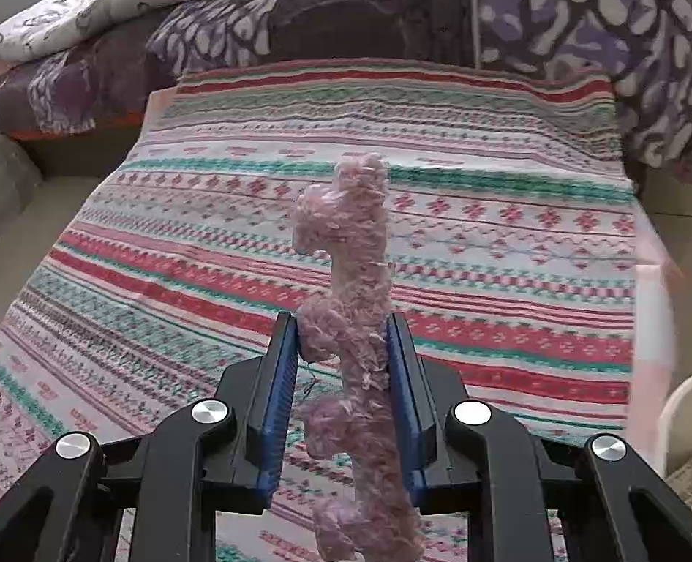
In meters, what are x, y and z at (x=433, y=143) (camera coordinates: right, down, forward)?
(0.078, -0.121, 0.384)

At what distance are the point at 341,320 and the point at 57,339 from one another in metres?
0.406

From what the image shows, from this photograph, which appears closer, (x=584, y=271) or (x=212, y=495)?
(x=212, y=495)

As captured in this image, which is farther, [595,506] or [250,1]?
[250,1]

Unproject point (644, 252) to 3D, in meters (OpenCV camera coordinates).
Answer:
(0.210, -0.013, 0.268)

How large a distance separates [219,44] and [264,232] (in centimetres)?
36.3

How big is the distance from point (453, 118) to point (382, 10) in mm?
174

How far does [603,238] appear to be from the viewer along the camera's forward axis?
0.283m

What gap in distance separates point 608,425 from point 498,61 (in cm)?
38.4

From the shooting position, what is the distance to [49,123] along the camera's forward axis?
3.019 ft

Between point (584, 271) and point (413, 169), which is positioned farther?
point (413, 169)

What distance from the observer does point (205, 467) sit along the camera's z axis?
71mm

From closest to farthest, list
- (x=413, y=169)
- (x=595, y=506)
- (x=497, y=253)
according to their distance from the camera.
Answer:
(x=595, y=506), (x=497, y=253), (x=413, y=169)

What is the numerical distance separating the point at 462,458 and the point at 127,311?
1.252 ft

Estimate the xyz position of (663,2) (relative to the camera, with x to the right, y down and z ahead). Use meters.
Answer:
(0.329, -0.268, 0.308)

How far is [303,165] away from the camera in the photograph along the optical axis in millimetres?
409

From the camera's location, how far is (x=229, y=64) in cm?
57.5

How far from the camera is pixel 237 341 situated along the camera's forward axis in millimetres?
333

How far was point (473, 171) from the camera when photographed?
33.8 cm

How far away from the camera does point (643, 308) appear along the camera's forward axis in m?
0.247

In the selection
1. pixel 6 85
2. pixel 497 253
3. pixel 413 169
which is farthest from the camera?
pixel 6 85

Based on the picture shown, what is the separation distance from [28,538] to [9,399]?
451mm

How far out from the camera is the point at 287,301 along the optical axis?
341 mm
